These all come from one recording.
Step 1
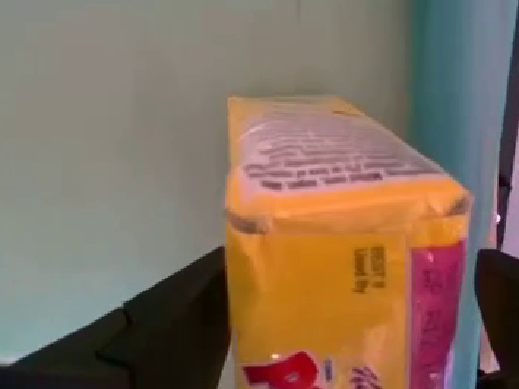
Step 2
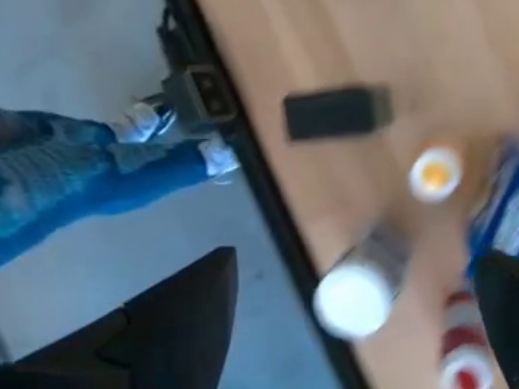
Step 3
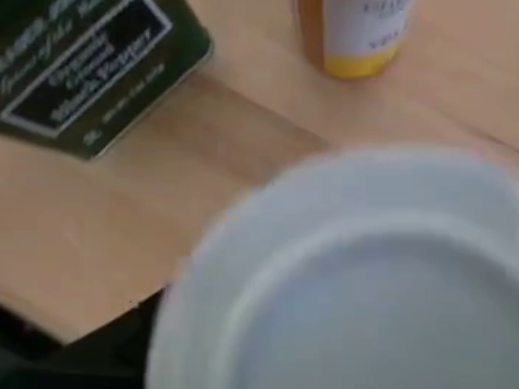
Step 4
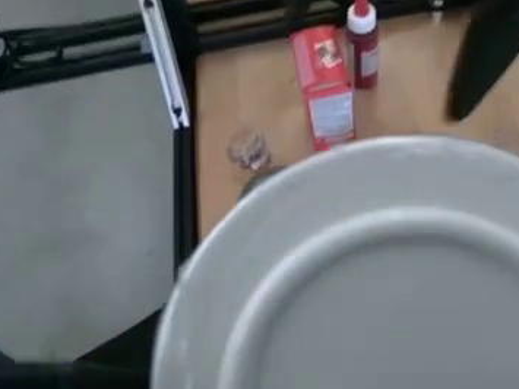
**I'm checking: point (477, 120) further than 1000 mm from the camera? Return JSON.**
{"value": false}

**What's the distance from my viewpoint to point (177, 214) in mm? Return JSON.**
{"value_mm": 503}

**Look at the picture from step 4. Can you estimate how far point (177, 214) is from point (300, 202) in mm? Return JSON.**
{"value_mm": 451}

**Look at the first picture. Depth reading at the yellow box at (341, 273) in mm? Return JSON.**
{"value_mm": 72}

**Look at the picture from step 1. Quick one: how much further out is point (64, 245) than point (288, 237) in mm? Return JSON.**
{"value_mm": 133}

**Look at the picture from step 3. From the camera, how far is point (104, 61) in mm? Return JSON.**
{"value_mm": 120}

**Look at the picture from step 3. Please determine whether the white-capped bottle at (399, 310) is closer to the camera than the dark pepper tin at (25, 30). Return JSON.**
{"value": true}

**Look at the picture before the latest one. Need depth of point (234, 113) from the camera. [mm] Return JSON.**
{"value_mm": 155}

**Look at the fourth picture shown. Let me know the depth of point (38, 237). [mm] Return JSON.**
{"value_mm": 1562}

